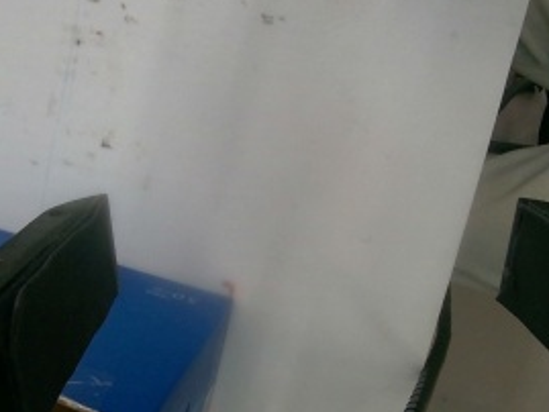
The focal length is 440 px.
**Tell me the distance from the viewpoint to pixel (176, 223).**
Approximately 31.7 centimetres.

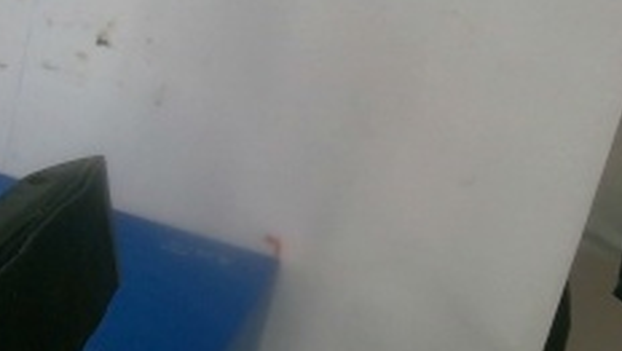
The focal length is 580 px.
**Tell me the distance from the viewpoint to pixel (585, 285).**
Approximately 91.9 centimetres.

